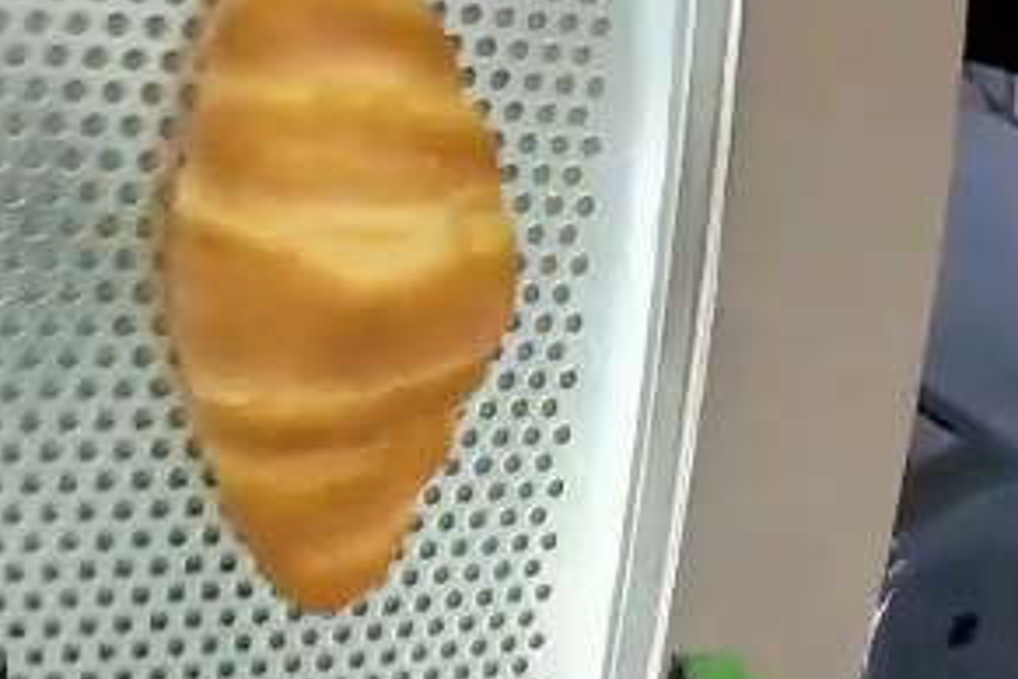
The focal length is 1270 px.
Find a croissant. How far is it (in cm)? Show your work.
Pixel: (344, 246)
Edges: (166, 255), (515, 255)
Apparent size = 515 - 166 = 349 px
True size ~ 6.7 cm
Distance = focal length * true size / apparent size = 1270 * 6.7 / 349 = 24.4 cm
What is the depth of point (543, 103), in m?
0.282
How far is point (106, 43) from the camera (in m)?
0.252
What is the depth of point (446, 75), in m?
0.237
